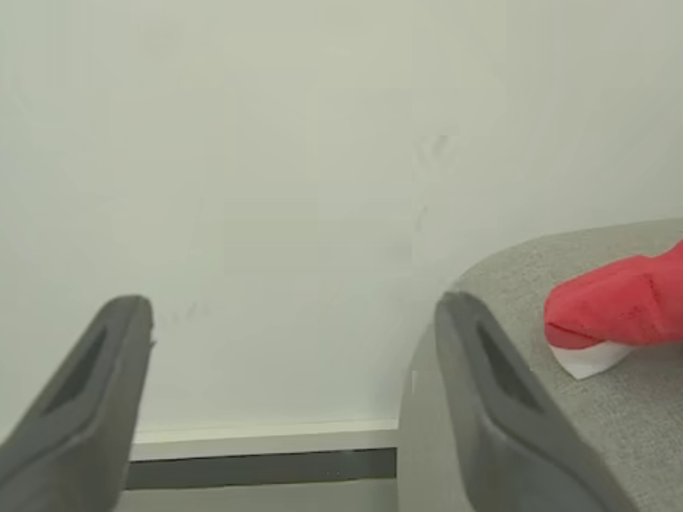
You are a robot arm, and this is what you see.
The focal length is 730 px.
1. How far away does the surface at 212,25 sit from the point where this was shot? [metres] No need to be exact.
0.51 meters.
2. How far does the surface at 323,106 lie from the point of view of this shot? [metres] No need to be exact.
0.54 meters.
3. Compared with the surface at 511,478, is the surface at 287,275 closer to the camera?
No.
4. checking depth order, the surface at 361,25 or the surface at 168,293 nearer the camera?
The surface at 361,25.
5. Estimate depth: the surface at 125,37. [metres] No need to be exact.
0.51 meters.
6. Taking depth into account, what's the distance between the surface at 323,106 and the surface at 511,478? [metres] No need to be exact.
0.48 meters.
